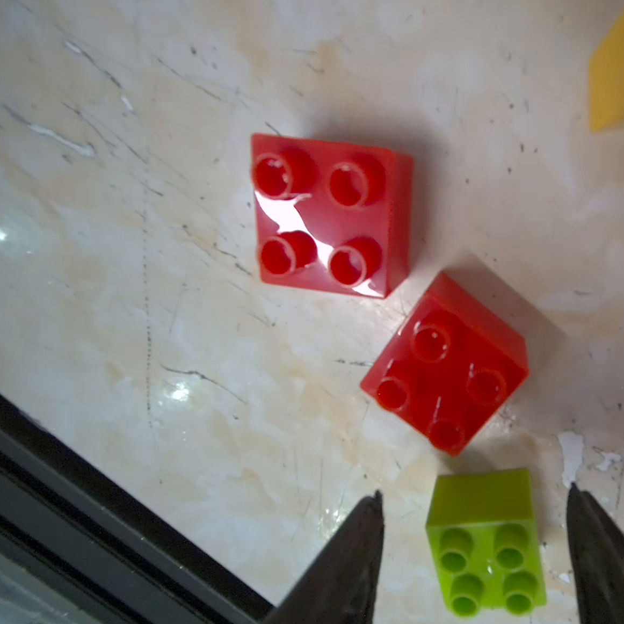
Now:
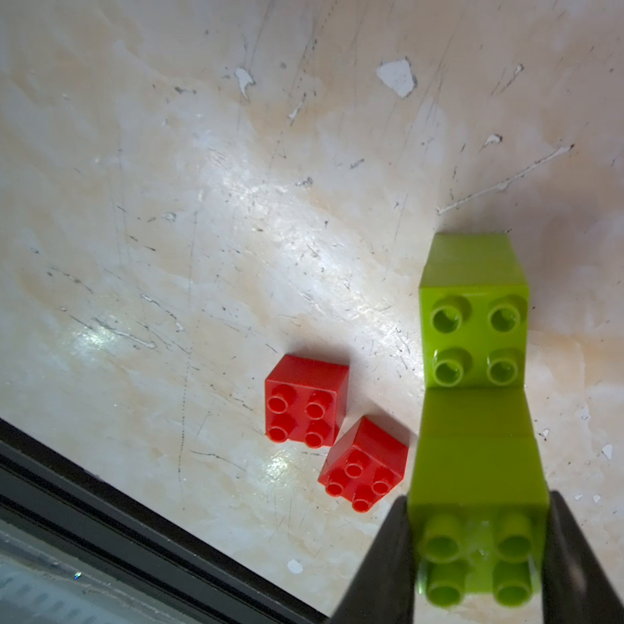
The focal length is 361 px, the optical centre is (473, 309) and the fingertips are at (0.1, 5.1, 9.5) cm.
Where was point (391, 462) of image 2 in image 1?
[500, 339]
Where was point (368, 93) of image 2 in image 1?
out of view
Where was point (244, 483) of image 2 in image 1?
[246, 428]
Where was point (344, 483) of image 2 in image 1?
[412, 378]
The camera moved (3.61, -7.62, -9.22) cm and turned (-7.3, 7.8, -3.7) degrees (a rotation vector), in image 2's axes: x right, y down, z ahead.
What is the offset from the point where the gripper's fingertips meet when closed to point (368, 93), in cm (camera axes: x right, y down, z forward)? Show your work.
Same point in image 1: out of view, so can't triangulate
Depth by eye ≈ 13.2 cm
Right of the camera ≈ -3.9 cm
Down from the camera ≈ -7.3 cm
Offset = (right, down, depth) - fingertips = (-3.9, -7.3, 13.2) - (0.1, 5.1, 9.5) = (-4.0, -12.4, 3.7) cm
Between the fingers? no
